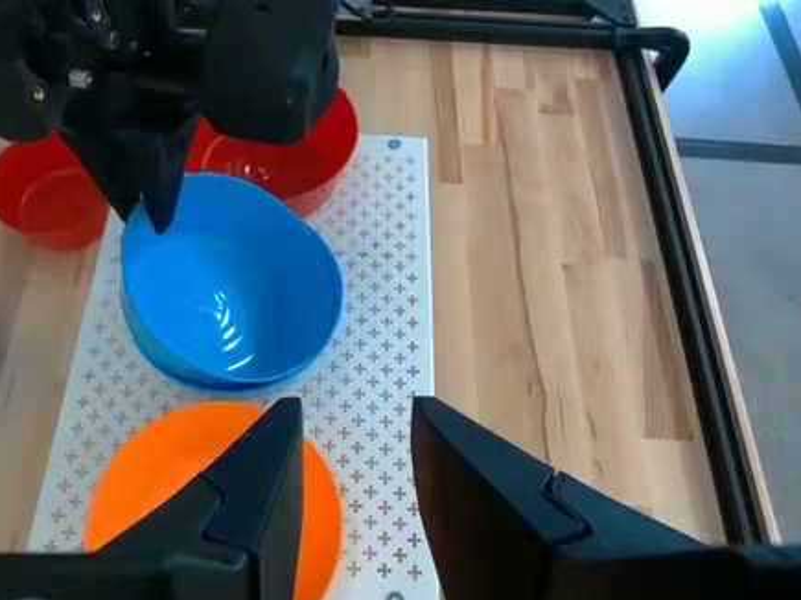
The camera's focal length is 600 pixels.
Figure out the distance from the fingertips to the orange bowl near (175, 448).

Approximately 21.4 cm

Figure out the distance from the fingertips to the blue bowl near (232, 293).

Approximately 26.6 cm

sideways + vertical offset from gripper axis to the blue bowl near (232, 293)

Left by 6.1 cm; down by 5.3 cm

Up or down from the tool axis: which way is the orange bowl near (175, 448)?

Down

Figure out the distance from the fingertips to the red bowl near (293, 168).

Approximately 32.5 cm

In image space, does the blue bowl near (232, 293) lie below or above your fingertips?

Above

